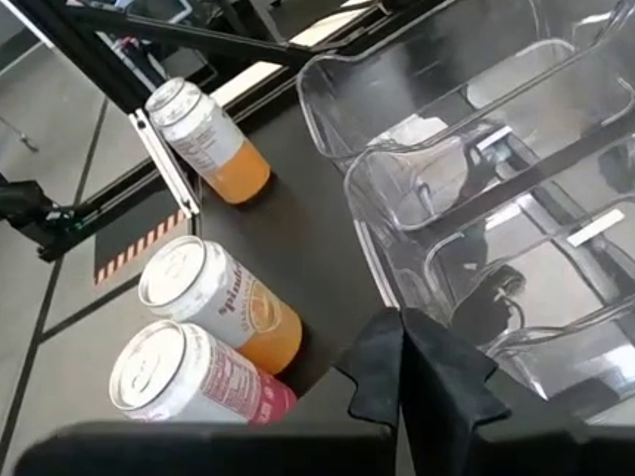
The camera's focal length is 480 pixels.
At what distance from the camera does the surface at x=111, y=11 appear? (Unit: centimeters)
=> 56.0
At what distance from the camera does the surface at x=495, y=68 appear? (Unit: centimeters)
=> 48.5
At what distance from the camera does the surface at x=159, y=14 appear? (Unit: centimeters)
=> 246.0
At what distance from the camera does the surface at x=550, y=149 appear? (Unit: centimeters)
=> 38.3
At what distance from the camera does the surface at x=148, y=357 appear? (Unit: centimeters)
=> 28.9
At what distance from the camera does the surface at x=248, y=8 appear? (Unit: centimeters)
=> 268.1
